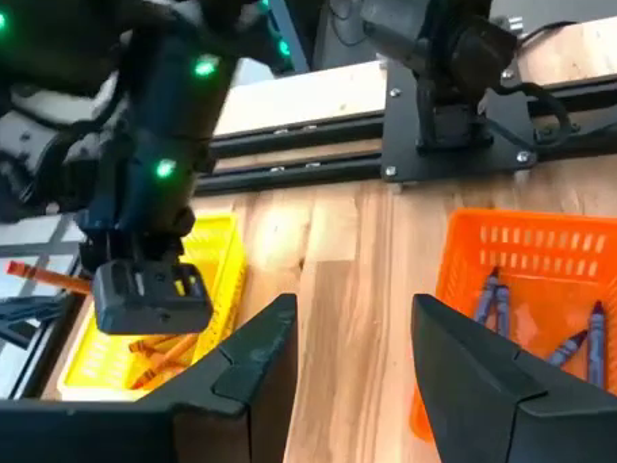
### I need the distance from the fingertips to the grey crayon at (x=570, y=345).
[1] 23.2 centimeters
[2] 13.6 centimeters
1

